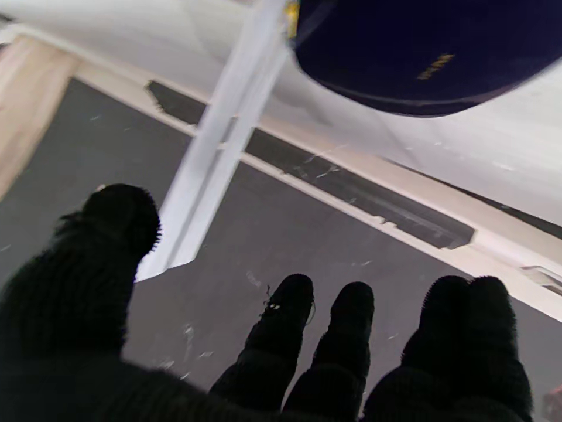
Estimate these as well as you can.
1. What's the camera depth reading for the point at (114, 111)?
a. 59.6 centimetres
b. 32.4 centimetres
a.
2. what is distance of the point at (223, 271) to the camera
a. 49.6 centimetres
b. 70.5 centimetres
a.
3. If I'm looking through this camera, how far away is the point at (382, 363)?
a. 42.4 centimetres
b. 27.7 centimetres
a.
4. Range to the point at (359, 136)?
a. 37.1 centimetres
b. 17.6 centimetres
a.
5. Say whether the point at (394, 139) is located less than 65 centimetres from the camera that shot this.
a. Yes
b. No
a.
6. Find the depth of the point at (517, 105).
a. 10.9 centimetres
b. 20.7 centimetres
b.
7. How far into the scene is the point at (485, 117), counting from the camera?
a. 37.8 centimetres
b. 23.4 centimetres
b.
